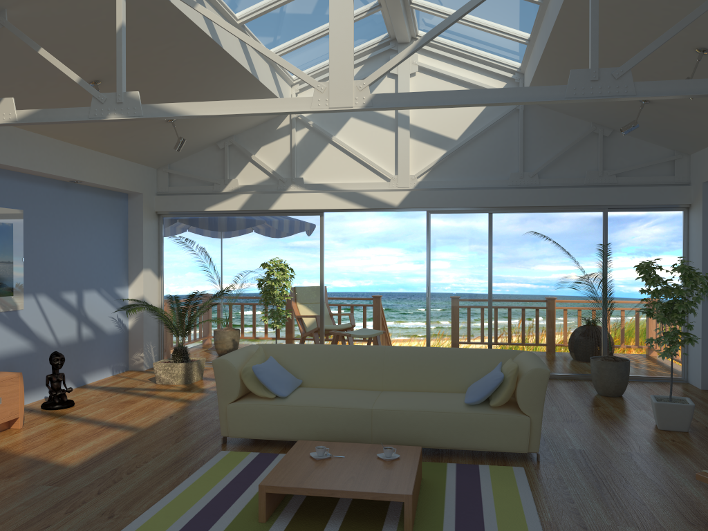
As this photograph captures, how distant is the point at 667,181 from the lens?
22.6 feet

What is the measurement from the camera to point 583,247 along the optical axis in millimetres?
7067

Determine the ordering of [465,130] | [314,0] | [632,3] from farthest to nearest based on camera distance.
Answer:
[465,130], [314,0], [632,3]

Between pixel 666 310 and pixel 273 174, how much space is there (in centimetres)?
474

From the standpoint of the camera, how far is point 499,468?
4.02 m

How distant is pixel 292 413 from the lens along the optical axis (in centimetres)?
442

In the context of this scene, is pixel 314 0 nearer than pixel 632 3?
No

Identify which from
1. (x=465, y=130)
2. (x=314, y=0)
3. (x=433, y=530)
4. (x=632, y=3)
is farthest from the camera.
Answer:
(x=465, y=130)

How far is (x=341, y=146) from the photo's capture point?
757 cm

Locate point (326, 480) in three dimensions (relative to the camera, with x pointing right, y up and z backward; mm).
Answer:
(-145, -1140, -3246)

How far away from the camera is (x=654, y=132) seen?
21.5 ft

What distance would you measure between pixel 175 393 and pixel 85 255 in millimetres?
1871

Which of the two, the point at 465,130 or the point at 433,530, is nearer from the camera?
the point at 433,530

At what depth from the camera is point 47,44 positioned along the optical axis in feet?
14.4

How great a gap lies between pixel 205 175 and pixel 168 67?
256cm

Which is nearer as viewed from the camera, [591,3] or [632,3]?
[591,3]

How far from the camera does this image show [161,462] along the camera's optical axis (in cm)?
418

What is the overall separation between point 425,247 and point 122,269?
785 cm

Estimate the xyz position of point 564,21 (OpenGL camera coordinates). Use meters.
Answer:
(1.63, 1.89, -4.75)

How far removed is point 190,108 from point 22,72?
6.17 feet

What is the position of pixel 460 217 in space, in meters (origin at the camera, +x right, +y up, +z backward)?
(1.27, 0.57, -7.30)

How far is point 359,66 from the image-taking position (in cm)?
752

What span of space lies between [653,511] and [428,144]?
4.96m
